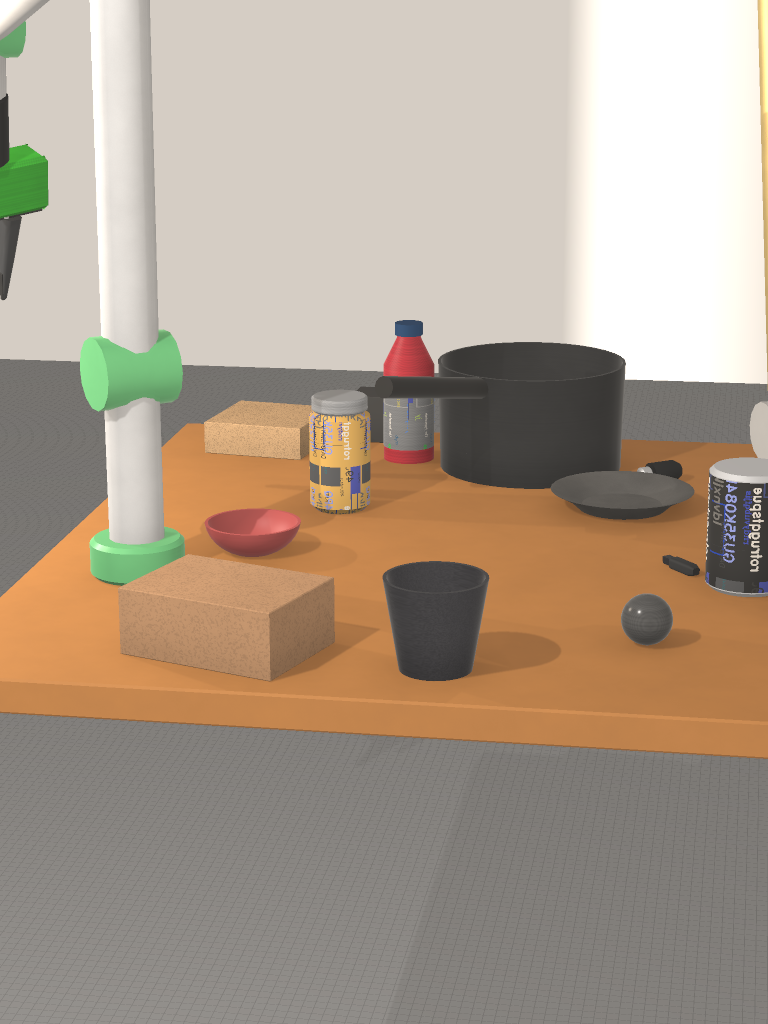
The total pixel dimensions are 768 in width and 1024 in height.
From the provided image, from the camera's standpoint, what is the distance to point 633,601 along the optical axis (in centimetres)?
181.0

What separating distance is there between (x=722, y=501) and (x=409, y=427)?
0.531 metres

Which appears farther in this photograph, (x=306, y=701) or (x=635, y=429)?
(x=635, y=429)

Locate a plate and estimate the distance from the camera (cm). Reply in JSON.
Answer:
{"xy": [622, 493], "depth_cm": 225.7}

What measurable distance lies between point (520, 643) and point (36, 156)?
76.1 cm

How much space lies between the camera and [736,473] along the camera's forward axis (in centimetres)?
192.3

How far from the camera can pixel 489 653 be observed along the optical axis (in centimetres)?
180.4

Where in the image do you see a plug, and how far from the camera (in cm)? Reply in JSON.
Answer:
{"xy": [681, 565], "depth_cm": 200.5}

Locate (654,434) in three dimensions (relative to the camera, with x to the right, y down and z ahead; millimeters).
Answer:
(736, -211, 6000)

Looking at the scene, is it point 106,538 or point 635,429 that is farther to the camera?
point 635,429

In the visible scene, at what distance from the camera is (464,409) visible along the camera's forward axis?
2299 millimetres

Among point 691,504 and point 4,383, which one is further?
point 4,383

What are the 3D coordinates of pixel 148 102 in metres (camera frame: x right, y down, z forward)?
(-0.202, -0.351, 1.887)

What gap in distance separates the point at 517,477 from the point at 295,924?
1136 millimetres

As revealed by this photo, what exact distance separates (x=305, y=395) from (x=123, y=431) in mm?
4523

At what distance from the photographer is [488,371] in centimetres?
244.3

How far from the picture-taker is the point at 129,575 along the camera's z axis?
197.3 centimetres

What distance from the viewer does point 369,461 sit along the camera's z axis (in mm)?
2204

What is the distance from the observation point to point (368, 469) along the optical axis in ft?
7.228
